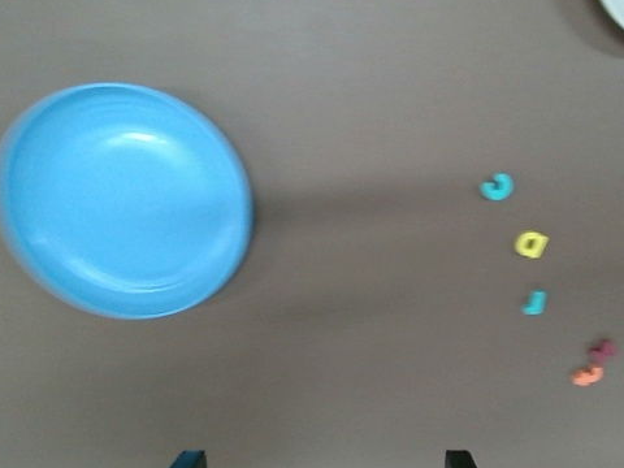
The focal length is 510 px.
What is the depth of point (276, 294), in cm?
48.4
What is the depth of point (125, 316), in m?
0.447
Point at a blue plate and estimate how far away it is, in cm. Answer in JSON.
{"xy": [124, 198], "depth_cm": 43.4}
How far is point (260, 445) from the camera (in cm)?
53.8
